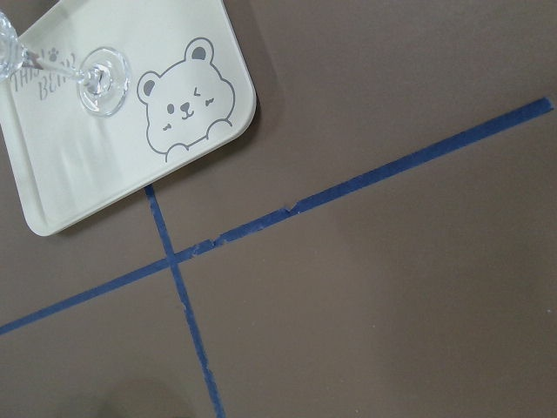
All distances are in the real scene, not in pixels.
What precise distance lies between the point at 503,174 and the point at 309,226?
0.143 meters

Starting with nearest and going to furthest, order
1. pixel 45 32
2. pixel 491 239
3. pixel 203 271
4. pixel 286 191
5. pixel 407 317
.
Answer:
pixel 491 239 < pixel 407 317 < pixel 286 191 < pixel 203 271 < pixel 45 32

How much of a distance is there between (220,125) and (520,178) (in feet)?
0.770

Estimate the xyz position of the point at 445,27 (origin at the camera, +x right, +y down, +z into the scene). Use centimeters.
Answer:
(11.6, -12.6, 28.1)

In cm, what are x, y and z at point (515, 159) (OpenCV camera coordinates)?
(15.6, -3.2, 26.5)

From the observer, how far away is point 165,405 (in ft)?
1.281

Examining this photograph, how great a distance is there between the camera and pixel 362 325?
0.310 meters

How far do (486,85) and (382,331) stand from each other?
189 millimetres

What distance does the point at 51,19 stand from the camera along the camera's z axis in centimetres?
43.7

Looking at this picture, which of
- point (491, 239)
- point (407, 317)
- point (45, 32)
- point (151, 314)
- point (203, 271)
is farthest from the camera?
point (45, 32)

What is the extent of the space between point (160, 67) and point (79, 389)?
35.4 cm

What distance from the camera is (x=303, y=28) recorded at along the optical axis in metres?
0.324

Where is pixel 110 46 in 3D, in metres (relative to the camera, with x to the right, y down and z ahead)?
(-0.171, -0.163, 0.408)

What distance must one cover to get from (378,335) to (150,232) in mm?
231

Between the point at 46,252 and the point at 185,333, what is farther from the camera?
the point at 46,252

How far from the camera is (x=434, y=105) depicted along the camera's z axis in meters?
0.285

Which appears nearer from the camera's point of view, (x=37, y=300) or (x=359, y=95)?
(x=359, y=95)

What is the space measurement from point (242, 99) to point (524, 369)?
0.950ft

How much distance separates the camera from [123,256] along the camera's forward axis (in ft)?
1.345

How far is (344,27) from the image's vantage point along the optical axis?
311mm

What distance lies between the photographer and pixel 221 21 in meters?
0.353

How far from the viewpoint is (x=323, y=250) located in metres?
0.321

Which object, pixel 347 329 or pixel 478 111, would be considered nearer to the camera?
pixel 478 111
